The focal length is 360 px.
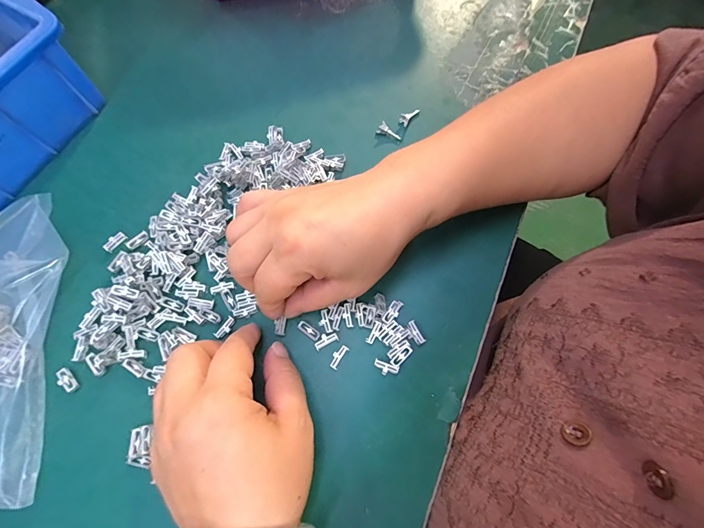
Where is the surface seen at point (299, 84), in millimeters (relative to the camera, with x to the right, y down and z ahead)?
(-46, -159, 314)

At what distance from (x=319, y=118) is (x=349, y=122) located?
2.6 cm

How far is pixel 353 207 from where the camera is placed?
0.638 ft

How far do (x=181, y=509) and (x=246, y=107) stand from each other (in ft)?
0.938

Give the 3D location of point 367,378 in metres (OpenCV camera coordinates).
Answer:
(0.010, 0.075, 0.233)

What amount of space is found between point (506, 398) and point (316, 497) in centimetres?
12.7

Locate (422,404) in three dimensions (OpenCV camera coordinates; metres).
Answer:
(0.046, 0.091, 0.229)

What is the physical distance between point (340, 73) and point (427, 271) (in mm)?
197

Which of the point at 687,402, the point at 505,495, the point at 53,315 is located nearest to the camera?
the point at 687,402

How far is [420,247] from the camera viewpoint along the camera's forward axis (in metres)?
0.261

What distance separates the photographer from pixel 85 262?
26.4cm

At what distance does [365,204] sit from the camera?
7.68 inches

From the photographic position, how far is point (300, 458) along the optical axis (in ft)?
0.587

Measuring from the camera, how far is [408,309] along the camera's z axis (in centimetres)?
24.8

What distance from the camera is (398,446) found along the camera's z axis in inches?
8.71

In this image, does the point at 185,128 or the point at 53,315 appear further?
the point at 185,128

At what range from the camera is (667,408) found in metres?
0.149

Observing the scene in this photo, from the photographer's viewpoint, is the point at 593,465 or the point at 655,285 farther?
the point at 655,285

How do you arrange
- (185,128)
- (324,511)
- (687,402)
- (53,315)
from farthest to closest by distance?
1. (185,128)
2. (53,315)
3. (324,511)
4. (687,402)

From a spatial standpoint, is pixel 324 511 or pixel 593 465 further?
pixel 324 511

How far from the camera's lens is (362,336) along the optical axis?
0.787 ft

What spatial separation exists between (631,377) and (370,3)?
36.8cm

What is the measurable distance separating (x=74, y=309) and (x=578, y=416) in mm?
323
